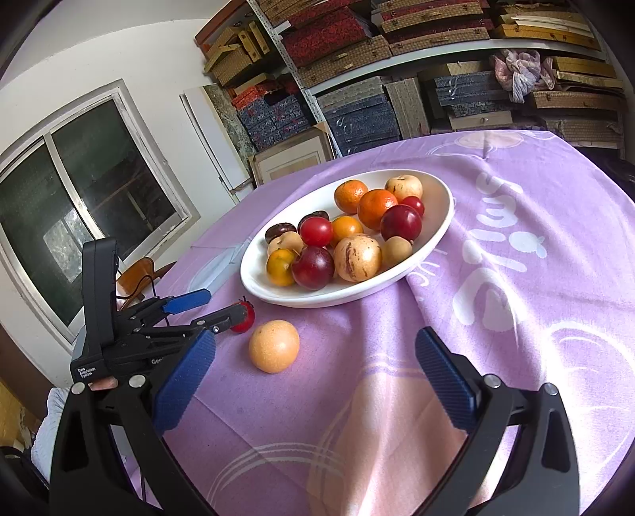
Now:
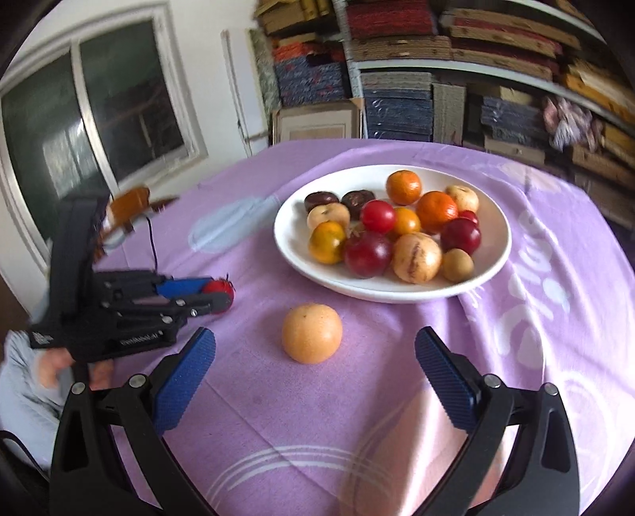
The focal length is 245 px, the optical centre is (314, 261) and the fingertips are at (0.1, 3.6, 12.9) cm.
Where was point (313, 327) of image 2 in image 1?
[266, 339]
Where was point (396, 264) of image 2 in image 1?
[337, 269]
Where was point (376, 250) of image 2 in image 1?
[314, 262]
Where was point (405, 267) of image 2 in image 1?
[343, 269]
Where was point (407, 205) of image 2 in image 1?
[354, 212]
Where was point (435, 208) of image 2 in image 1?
[371, 206]
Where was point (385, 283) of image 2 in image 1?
[334, 289]
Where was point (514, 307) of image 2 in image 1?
[472, 273]
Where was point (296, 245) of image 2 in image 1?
[262, 277]
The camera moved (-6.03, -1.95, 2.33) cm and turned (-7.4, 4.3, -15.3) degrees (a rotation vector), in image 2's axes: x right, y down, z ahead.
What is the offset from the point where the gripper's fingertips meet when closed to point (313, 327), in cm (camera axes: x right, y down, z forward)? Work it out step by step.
In image 1: (266, 339)
Lens distortion: small
Without the rotation = (266, 339) rotated by (7.4, -4.3, 15.3) degrees = (234, 289)
Disparity in x = 234 - 313 = -79 px
Pixels from centre = 234 - 314 = -80 px
Depth = (focal length × move right - pixels from centre × move ahead) / disparity = (245 × (-6.03) - (-80) × 2.33) / (-79) = (-1477.35 - (-186.4)) / (-79) = -1290.95 / (-79) = 16.3 cm
Right of the camera = (x - centre x) × depth / focal length = (313 - 314) × 16.3 / 245 = -0.1 cm
Down from the camera = (y - centre y) × depth / focal length = (327 - 261) × 16.3 / 245 = 4.4 cm
From the fingertips = (right, down, depth) - fingertips = (-0.1, 4.4, 16.3) - (0.1, 3.6, 12.9) = (-0.2, 0.8, 3.4) cm
Would the fingertips close on that exact spot? no
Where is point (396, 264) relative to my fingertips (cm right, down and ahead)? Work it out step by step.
In image 1: (337, 269)
Lens distortion: small
Without the rotation = (337, 269) rotated by (7.4, -4.3, 15.3) degrees = (320, 241)
Disparity in x = 320 - 396 = -76 px
Pixels from centre = 320 - 314 = 6 px
Depth = (focal length × move right - pixels from centre × move ahead) / disparity = (245 × (-6.03) - 6 × 2.33) / (-76) = (-1477.35 - 13.98) / (-76) = -1491.33 / (-76) = 19.6 cm
Right of the camera ≈ 6.8 cm
Down from the camera ≈ 0.3 cm
From the fingertips = (right, down, depth) - fingertips = (6.8, 0.3, 19.6) - (0.1, 3.6, 12.9) = (6.7, -3.3, 6.7) cm
Would the fingertips close on that exact spot? no
